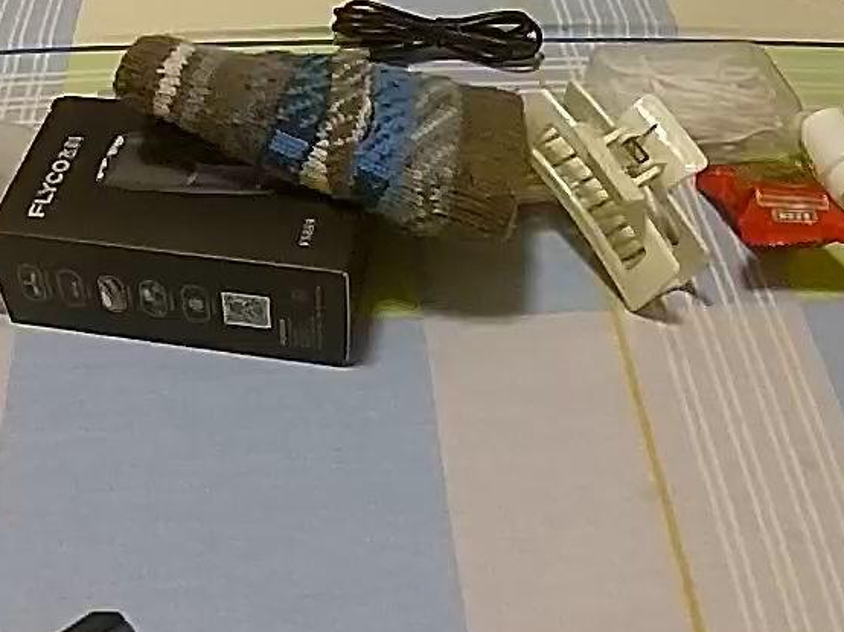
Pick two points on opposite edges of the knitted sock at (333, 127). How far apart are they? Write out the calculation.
Actual size ≈ 14.1 cm
Edges: (118, 72), (528, 178)
Size in pixels = √((528 - 118)² + (178 - 72)²) = 423 px
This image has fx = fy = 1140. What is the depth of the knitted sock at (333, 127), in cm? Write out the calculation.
Distance = focal length · actual size / size in pixels = 1140 · 14.1 / 423 = 38.0 cm
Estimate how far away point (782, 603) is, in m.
0.342
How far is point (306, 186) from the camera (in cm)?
36.7
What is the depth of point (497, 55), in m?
0.508
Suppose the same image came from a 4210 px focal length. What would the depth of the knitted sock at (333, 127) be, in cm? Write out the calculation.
Distance = focal length · actual size / size in pixels = 4210 · 14.1 / 423 = 140.3 cm
